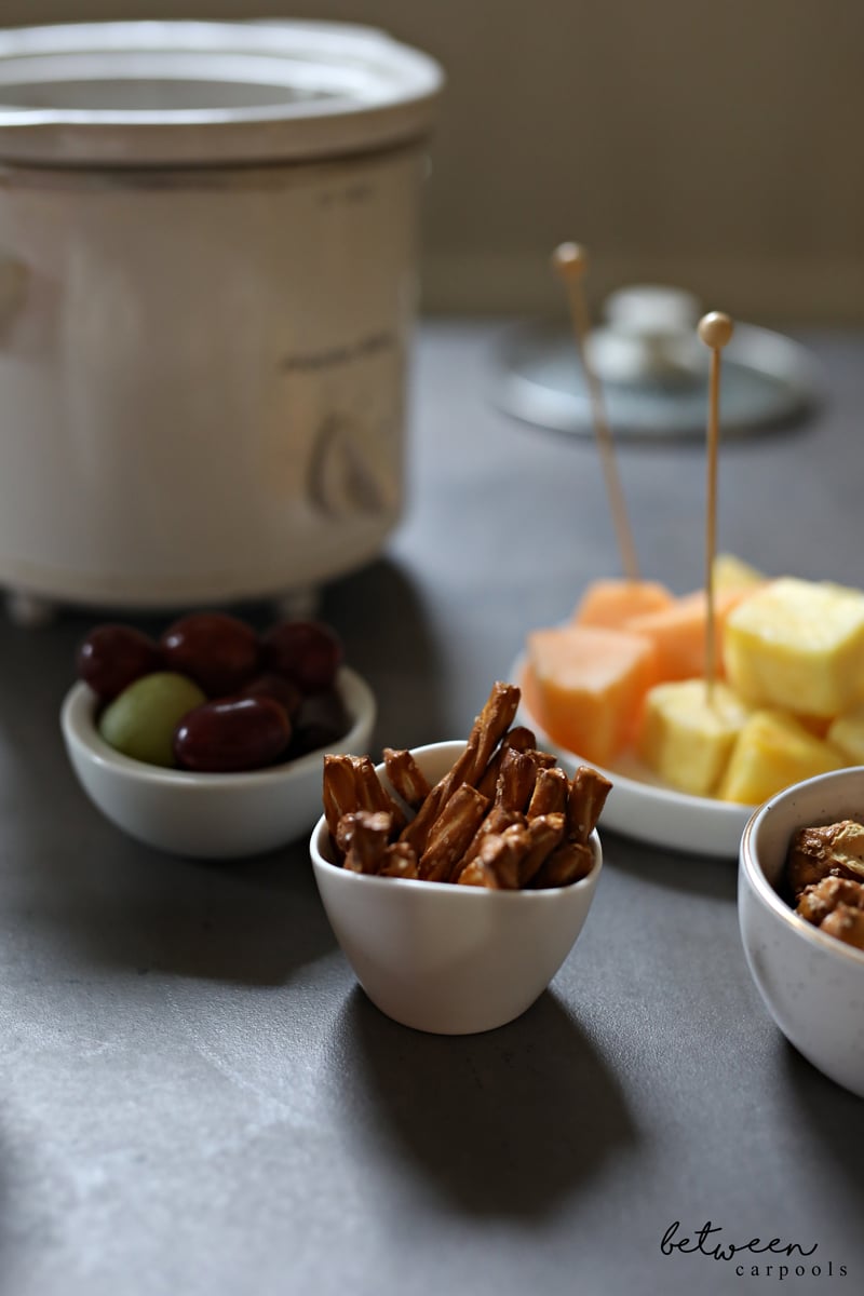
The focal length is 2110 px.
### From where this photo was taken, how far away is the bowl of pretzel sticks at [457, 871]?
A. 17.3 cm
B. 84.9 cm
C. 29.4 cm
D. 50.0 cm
D. 50.0 cm

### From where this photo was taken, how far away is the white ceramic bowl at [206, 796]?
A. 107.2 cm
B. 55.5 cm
B. 55.5 cm

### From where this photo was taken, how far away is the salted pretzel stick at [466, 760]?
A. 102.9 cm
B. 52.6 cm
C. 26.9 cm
B. 52.6 cm

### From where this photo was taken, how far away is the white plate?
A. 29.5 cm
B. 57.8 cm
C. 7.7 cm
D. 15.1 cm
B. 57.8 cm

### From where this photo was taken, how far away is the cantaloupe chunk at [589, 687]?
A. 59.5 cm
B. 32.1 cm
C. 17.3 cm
A. 59.5 cm

